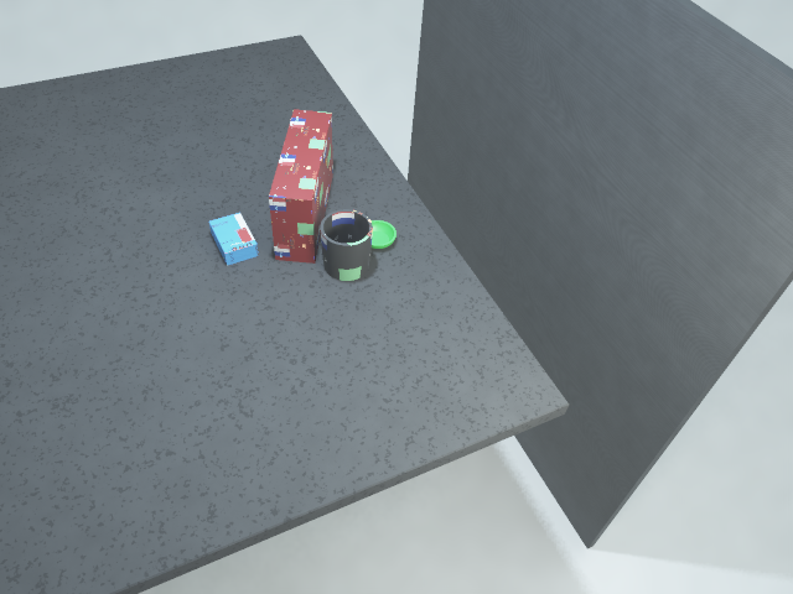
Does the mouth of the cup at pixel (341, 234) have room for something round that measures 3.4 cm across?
yes
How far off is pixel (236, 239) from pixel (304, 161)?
approx. 16.8 cm
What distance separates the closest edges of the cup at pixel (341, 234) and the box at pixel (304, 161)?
approx. 1.0 cm
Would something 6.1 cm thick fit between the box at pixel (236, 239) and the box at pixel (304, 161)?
no
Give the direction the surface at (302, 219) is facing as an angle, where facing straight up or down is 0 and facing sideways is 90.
approx. 90 degrees
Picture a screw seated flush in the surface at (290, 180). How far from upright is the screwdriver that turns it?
approx. 0 degrees
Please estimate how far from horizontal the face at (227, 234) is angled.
approx. 0 degrees
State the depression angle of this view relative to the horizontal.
approx. 49 degrees
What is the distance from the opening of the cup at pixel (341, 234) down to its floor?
approx. 7.9 cm
